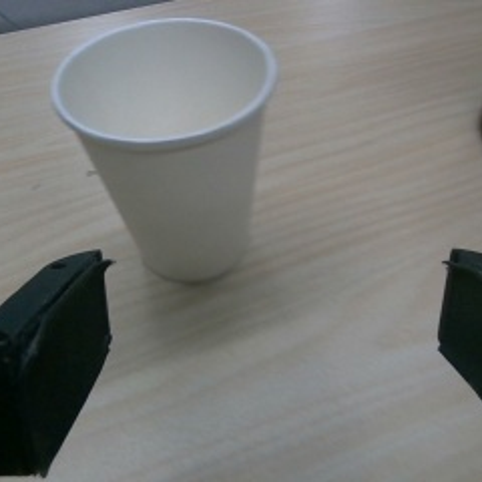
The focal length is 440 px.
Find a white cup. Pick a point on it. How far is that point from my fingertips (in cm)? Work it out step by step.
Where the fingertips would meet: pixel (280, 265), depth ≈ 11.2 cm
White cup: pixel (161, 89), depth ≈ 18.1 cm
Ahead = object depth − fingertip depth = 18.1 − 11.2 = 6.9 cm
Right of the fingertips ≈ -4.3 cm
Down from the fingertips ≈ -7.0 cm
Distance = √(ahead² + right² + down²) = √(6.9² + (-4.3)² + (-7.0)²) = 10.7 cm
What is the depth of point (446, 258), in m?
0.205
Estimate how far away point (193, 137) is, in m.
0.127
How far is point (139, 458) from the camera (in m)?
0.154
